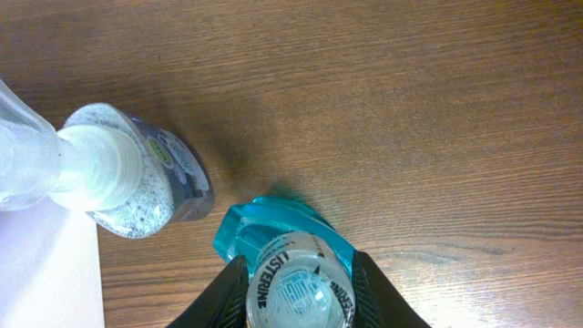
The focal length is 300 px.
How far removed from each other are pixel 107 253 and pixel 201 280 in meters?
0.087

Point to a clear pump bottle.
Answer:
[127,183]

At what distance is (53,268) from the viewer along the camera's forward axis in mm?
256

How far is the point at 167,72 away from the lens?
0.267 metres

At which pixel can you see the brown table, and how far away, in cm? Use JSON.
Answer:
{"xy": [410, 108], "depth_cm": 26.2}

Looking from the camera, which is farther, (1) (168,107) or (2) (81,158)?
(1) (168,107)

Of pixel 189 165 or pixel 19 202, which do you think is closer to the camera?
pixel 19 202

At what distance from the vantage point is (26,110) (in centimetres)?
10.2

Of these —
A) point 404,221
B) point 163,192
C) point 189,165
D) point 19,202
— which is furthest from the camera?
point 404,221

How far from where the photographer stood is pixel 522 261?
25.2 centimetres

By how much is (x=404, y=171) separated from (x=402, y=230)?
5.1 centimetres

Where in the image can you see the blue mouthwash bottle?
(274, 217)

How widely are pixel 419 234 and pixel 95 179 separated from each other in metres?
0.241

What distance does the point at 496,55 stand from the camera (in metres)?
0.264

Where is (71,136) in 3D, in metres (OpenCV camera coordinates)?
(-0.096, -0.012, 0.129)

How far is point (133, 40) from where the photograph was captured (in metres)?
0.269

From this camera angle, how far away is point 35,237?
0.845ft

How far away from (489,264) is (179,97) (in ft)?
1.010

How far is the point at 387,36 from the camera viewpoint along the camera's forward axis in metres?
0.266

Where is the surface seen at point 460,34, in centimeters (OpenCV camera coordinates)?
(15.6, -11.7, 26.6)
